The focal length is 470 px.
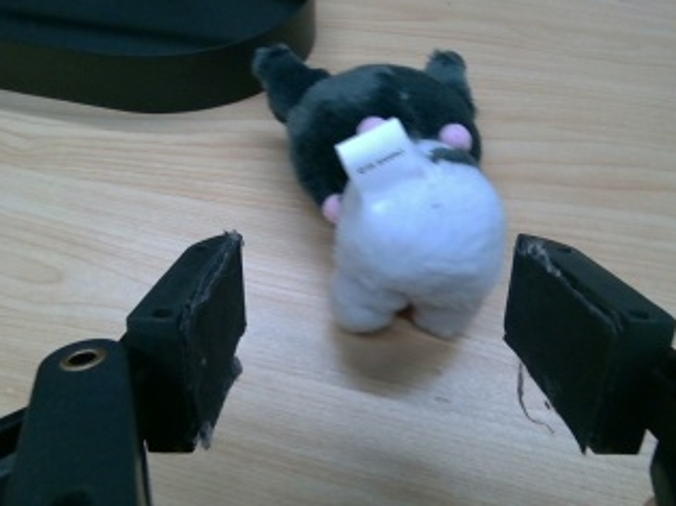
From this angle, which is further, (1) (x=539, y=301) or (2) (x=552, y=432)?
(2) (x=552, y=432)

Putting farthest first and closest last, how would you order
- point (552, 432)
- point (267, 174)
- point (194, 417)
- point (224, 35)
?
point (224, 35), point (267, 174), point (552, 432), point (194, 417)

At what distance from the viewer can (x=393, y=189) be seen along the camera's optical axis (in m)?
0.122

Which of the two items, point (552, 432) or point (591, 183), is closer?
point (552, 432)

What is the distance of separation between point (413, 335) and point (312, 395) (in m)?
0.039

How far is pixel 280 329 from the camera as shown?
15.5 centimetres

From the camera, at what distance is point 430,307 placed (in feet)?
0.455

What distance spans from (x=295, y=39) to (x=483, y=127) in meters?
0.104

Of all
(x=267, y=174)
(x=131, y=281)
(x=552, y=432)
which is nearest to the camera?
(x=552, y=432)

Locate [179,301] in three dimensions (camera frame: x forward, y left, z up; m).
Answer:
(0.073, 0.025, -0.008)

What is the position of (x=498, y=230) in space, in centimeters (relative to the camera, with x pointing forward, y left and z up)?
(12.8, -4.4, 0.6)

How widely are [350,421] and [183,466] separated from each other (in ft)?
0.158

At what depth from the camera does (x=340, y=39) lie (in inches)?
10.62

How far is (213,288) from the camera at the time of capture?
8.1cm

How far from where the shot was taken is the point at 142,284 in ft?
0.542

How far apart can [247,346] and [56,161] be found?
0.128 meters

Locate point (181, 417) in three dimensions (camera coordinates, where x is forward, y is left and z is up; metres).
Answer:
(0.072, 0.024, -0.025)

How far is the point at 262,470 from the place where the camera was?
0.129m

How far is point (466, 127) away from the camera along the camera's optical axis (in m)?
0.160

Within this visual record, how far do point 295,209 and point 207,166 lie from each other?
47 millimetres

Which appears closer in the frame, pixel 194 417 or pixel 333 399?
pixel 194 417

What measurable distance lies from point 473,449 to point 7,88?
0.876ft

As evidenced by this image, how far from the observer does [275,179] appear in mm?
199
